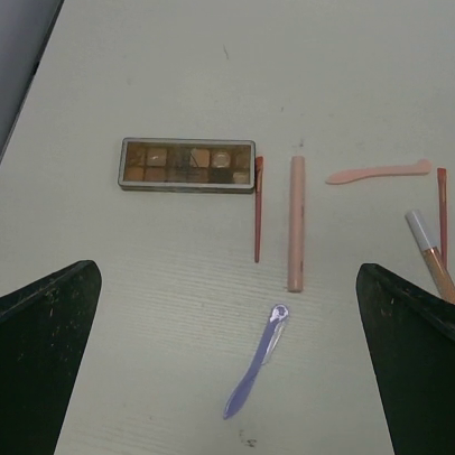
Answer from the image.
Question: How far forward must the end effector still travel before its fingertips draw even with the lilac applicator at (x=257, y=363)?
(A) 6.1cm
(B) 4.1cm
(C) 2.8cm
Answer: (A)

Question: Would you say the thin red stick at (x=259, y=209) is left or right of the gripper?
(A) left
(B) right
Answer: (B)

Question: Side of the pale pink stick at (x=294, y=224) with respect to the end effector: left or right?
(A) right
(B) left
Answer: (A)

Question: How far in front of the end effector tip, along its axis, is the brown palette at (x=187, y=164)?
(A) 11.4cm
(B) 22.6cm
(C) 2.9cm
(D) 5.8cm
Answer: (B)

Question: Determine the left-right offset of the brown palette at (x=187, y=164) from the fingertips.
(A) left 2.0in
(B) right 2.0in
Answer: (A)

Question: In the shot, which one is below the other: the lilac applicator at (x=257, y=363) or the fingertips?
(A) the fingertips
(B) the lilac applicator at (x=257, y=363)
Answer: (B)

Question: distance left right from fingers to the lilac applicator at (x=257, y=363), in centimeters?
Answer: Right 1.6cm

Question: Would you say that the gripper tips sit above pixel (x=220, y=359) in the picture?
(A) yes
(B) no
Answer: (A)

